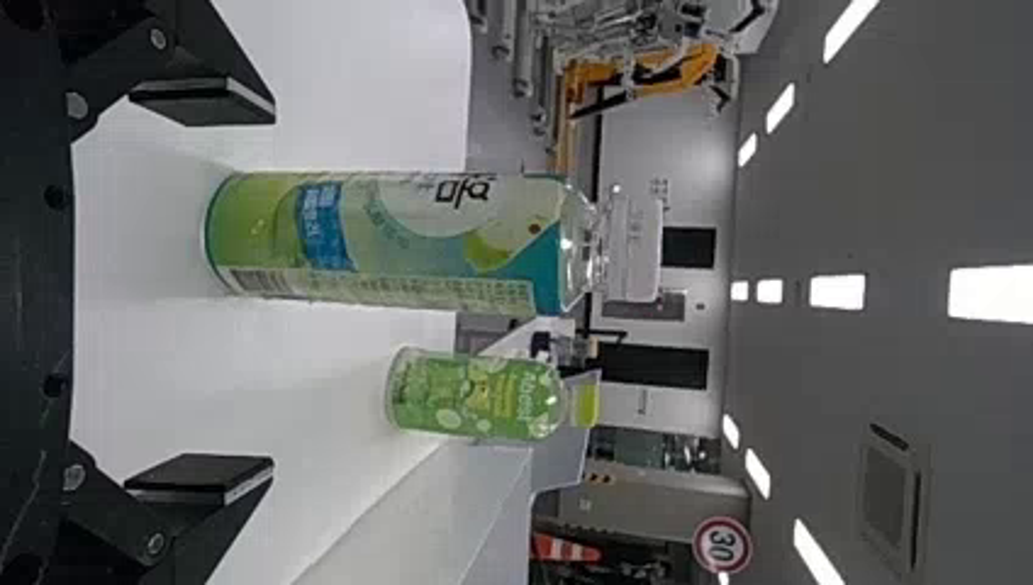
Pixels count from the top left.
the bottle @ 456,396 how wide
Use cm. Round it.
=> 5
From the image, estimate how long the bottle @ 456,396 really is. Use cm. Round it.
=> 15
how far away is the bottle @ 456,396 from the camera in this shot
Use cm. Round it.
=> 38
